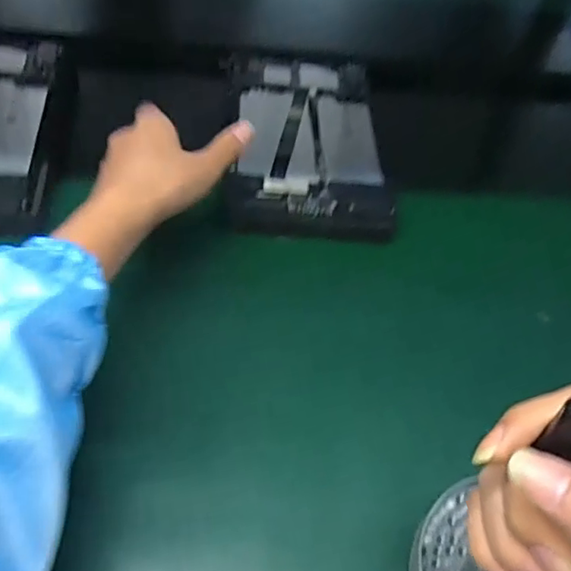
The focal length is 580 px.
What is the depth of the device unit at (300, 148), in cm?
55.9
